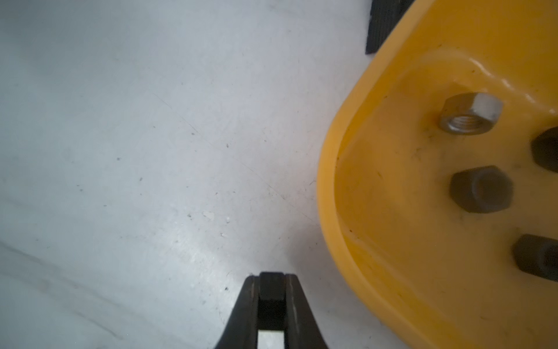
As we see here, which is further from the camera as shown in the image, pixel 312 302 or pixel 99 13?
pixel 99 13

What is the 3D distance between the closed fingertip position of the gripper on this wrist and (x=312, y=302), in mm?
47

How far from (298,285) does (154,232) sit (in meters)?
0.108

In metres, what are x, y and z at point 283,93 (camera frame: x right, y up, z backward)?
(0.008, 0.054, -0.139)

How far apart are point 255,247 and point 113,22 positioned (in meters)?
0.200

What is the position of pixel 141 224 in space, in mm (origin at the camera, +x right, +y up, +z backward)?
(-93, -33, -139)

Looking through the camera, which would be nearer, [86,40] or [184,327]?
[184,327]

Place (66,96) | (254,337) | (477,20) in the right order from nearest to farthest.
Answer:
(254,337), (477,20), (66,96)

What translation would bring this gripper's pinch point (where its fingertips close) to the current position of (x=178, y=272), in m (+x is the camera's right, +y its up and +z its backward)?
(-0.065, -0.012, -0.038)

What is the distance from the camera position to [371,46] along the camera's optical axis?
13.5 centimetres

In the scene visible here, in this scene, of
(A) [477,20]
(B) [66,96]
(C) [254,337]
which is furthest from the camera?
(B) [66,96]

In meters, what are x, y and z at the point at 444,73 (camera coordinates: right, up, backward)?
(0.114, 0.062, -0.128)

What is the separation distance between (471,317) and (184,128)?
214 mm

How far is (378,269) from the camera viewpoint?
118mm

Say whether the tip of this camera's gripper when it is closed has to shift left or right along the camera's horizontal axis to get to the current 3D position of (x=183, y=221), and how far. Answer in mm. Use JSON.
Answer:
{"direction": "left", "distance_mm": 63}

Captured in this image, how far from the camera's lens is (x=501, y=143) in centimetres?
12.1

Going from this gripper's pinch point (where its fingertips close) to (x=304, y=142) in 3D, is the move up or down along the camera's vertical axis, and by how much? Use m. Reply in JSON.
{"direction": "up", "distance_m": 0.071}

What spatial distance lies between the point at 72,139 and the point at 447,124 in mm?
262

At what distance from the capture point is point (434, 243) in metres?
0.120

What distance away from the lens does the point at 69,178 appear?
0.481 ft

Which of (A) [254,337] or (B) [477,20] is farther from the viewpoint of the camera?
(B) [477,20]

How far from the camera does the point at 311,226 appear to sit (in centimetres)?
12.9

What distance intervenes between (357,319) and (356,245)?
0.044 meters

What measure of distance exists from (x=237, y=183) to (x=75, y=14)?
191mm

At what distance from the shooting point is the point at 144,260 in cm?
13.6

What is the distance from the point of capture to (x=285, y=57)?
14.2 centimetres

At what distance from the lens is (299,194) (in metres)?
0.132
